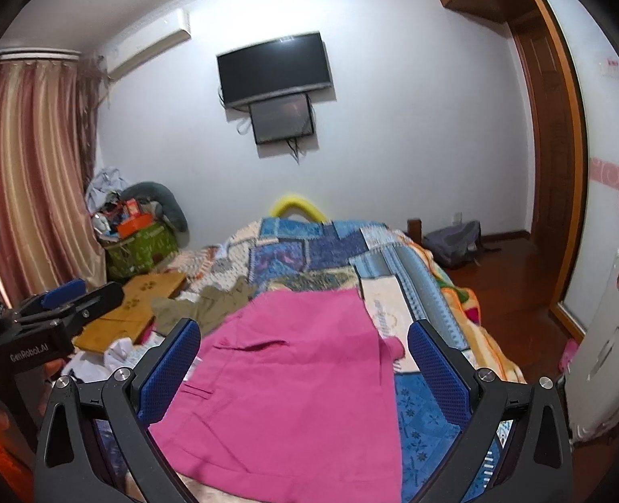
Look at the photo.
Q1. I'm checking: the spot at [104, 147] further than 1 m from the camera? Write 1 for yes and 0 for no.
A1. 1

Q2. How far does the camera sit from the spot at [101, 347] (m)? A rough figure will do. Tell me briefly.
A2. 0.5 m, roughly.

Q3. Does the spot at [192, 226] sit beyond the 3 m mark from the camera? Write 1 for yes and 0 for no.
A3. 0

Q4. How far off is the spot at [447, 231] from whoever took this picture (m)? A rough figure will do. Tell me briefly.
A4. Depth: 1.6 m.

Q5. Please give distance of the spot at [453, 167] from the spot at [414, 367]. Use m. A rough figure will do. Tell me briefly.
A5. Estimated: 1.7 m.

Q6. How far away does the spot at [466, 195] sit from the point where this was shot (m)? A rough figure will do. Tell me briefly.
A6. Approximately 1.6 m.

